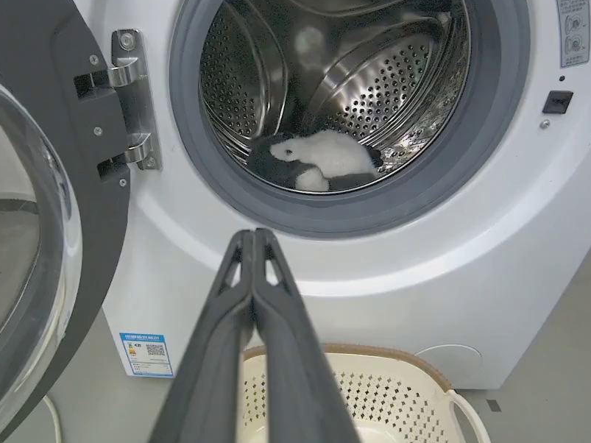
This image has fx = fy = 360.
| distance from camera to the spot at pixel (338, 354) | 51.3cm |
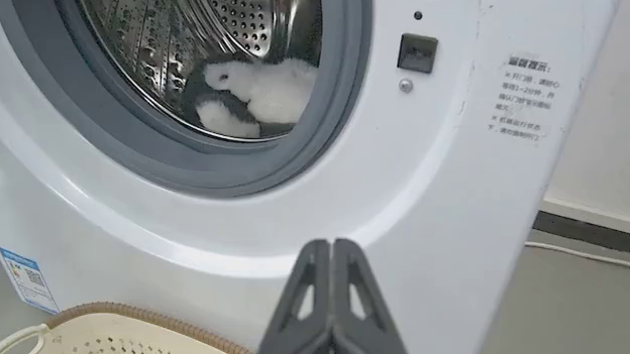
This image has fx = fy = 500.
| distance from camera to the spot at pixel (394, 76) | 33.1cm |
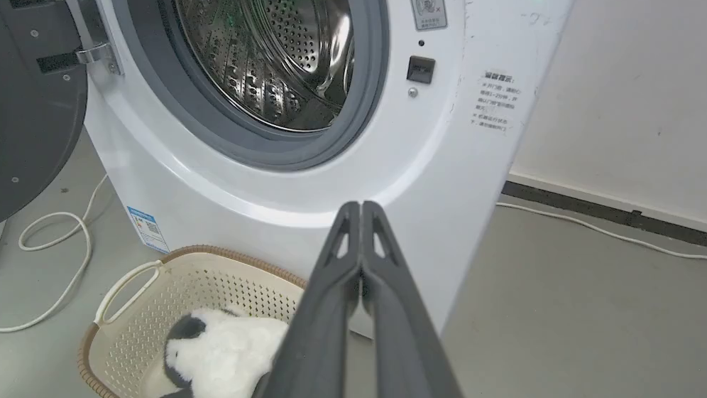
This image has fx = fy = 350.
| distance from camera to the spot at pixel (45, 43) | 38.2cm |
